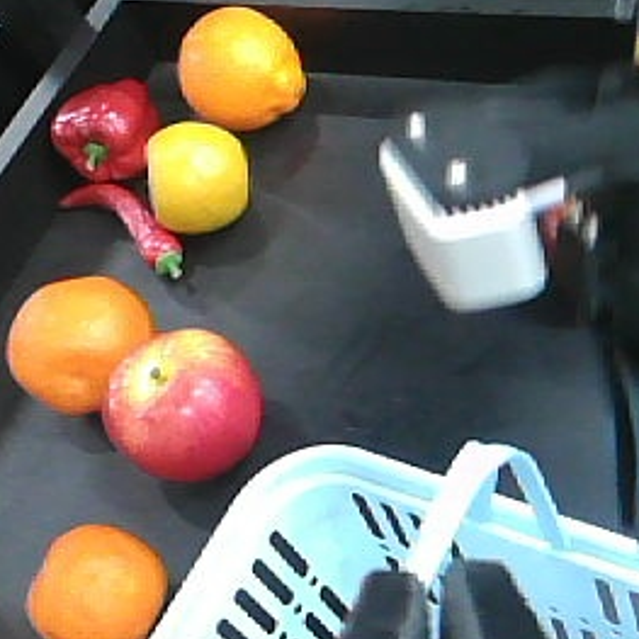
If this photo were flipped top-to-bottom, on which side of centre would the red pepper seen at [100, 129] be: right or left?
(a) right
(b) left
-> (b) left
If you stood in front of the camera, facing it, which way, left or right, would you turn your head to look straight at the red pepper seen at [100, 129]?
(a) left
(b) right
-> (b) right
